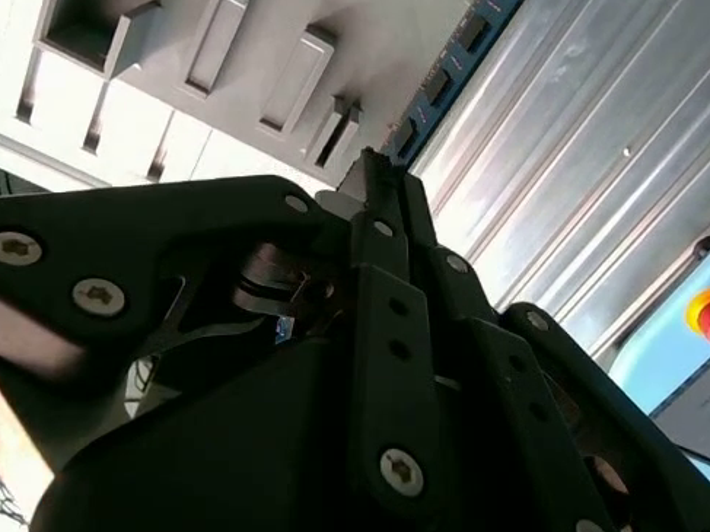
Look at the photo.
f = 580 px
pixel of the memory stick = (476, 34)
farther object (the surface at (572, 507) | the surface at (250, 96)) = surface at (250, 96)
